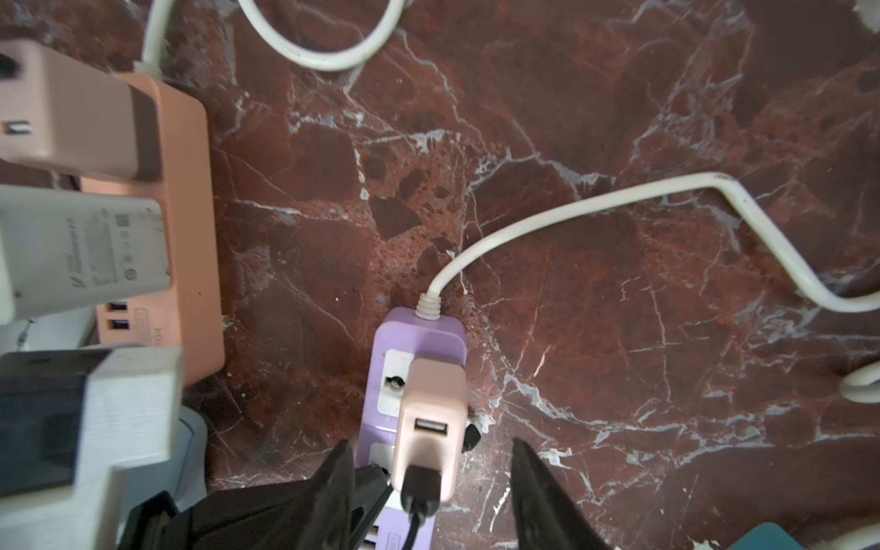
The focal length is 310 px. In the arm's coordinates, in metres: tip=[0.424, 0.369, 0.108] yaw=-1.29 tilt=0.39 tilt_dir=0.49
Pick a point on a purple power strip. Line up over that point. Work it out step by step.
Purple power strip: at (408, 338)
Going straight down, the gripper lands at: (436, 416)
Offset right in the image ≈ -0.019 m
Offset up in the image ≈ 0.015 m
Image right, in the arm's axes = (cos(yaw), sin(yaw)) = (cos(-1.29), sin(-1.29)) = (0.277, -0.961)
Image up, in the arm's axes = (-sin(yaw), cos(yaw)) = (0.961, 0.277)
Move = offset right × image right + offset up × image up = -0.019 × (0.277, -0.961) + 0.015 × (0.961, 0.277) = (0.009, 0.022) m
Goal = tip + move = (0.424, 0.369) + (0.009, 0.022) = (0.433, 0.391) m
Length of the move = √(0.009² + 0.022²) = 0.024 m
Lined up to begin with (within 0.02 m)? 0.024 ≥ 0.02, so no
